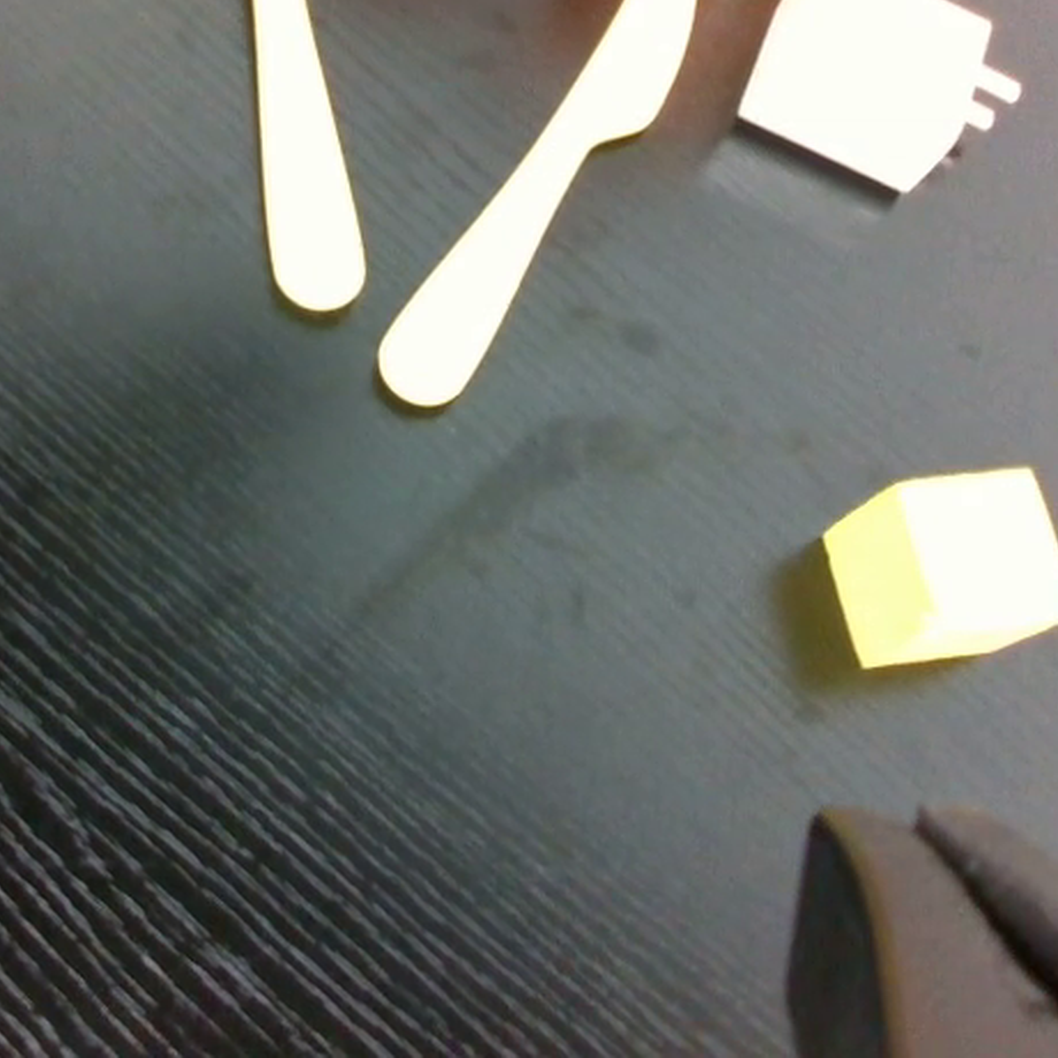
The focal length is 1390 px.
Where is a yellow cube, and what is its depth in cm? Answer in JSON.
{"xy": [953, 564], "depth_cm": 31.3}
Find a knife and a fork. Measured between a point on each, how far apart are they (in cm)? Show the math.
Knife: at (541, 185), depth ≈ 37.0 cm
Fork: at (302, 139), depth ≈ 36.0 cm
Offset in the image plane ≈ 6.4 cm
Depth offset = 37.0 - 36.0 = 1.0 cm
Total distance = sqrt(offset in the image plane^2 + depth offset^2) = sqrt(6.4^2 + 1.0^2) = 6.5 cm
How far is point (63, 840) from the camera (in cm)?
29.3
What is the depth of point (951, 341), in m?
0.379
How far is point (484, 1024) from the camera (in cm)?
29.6
